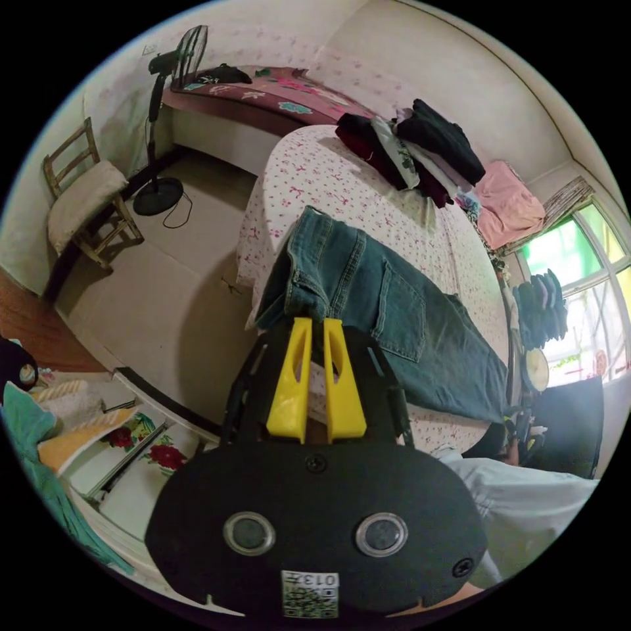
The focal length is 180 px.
depth of the spot at [198, 201] - 988 millimetres
the spot at [471, 266] depth from viewpoint - 613 millimetres
farther of the spot at [420, 229] and the spot at [164, 404] - the spot at [164, 404]
the spot at [202, 388] camera distance - 827 millimetres
estimated depth of the spot at [161, 280] - 822 millimetres
